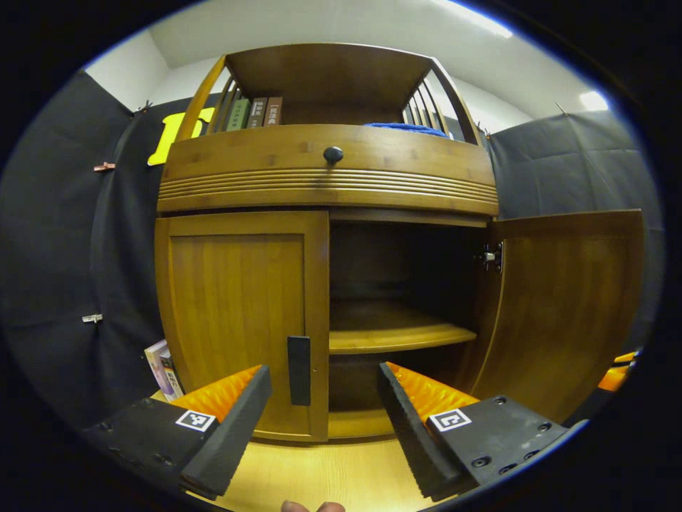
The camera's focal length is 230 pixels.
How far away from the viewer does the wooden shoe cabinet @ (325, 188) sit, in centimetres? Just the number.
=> 30
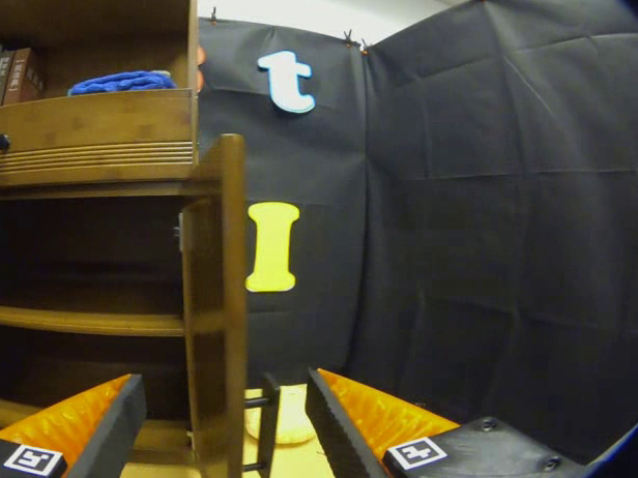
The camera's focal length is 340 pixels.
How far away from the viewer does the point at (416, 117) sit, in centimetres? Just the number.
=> 102
